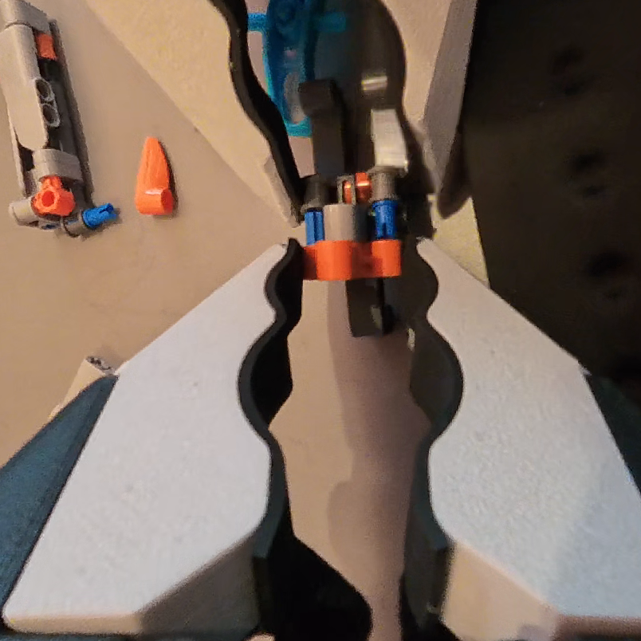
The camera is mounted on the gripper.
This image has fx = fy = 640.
Can you tell me which is farther away, the spot at pixel (624, 590) or the spot at pixel (345, 49)? Answer in a sentence.
=> The more distant is the spot at pixel (345, 49).
I need the actual distance from the spot at pixel (639, 639) to the spot at pixel (345, 49), not the on-screen one. Round it. Tell me briefly.
=> ~15 cm
Find the distance between the spot at pixel (525, 95) and the spot at pixel (299, 329). Round it. Tell me briefly.
=> Straight line: 8 cm.
Compare the depth of the spot at pixel (401, 261) and the spot at pixel (491, 435). Which is farther? Answer in a sentence.
=> The spot at pixel (401, 261) is further away.
Now determine: the spot at pixel (639, 639) or the spot at pixel (299, 329), which is farther from the camera? Answer in a sentence.
=> The spot at pixel (299, 329) is further.
Please report the distance between the lens and the spot at pixel (525, 95). Round it. Answer in a sentence.
=> It's 13 cm away.
